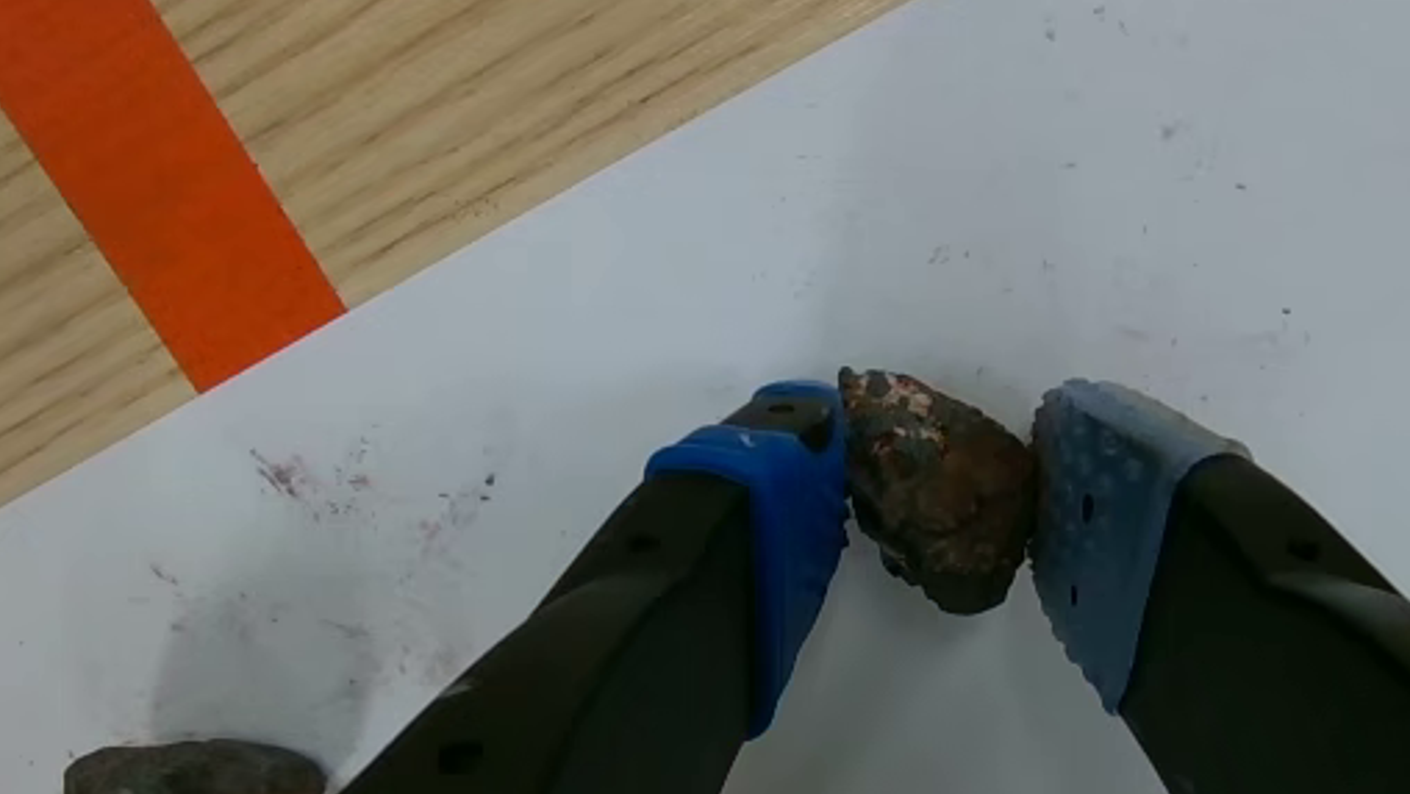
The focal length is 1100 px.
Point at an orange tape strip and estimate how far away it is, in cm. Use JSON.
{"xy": [56, 29], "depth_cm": 11.1}
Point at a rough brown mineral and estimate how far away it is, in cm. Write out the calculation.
Position in the image: (939, 476)
Endpoints: (850, 491), (1033, 491)
Size in pixels = 1033 - 850 = 183 px
Actual size: about 2.2 cm
Depth = focal length * actual size / size in pixels = 1100 * 2.2 / 183 = 13.2 cm
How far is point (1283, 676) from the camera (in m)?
0.09
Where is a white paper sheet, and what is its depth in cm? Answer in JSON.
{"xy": [1175, 154], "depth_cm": 11.6}
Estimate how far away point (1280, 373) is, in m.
0.12
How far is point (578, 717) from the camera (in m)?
0.08
